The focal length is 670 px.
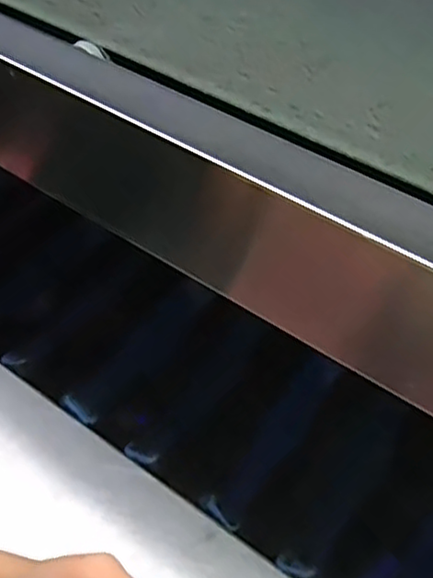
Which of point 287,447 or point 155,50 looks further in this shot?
point 287,447

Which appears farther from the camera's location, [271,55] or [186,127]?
[271,55]

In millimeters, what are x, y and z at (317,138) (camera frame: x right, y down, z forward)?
(57, -86, 376)

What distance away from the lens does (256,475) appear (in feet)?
2.459

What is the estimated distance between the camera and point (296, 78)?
0.409 meters

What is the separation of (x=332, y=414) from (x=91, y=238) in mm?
372

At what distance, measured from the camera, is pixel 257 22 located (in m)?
0.460

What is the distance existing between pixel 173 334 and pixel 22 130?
11.82 inches

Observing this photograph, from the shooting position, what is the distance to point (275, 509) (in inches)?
29.14

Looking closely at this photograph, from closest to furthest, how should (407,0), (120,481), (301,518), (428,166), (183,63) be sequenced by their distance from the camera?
(428,166)
(183,63)
(407,0)
(120,481)
(301,518)

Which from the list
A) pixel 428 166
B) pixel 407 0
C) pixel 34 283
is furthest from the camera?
pixel 34 283

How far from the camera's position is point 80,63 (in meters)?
0.393

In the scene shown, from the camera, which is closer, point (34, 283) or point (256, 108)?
point (256, 108)

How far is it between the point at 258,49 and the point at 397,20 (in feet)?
0.409

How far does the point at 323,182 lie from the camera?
0.337 m

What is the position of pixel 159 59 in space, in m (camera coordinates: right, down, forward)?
(-0.036, -0.147, 0.412)

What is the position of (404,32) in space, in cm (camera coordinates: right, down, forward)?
(13.5, -18.4, 47.2)

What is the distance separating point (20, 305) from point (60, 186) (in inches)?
7.81

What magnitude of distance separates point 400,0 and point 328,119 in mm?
191

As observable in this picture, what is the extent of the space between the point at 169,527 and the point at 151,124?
0.418 meters

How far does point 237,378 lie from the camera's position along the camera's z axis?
0.768 metres

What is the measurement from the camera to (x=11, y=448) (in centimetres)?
67.6

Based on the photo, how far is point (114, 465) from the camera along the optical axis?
26.26 inches
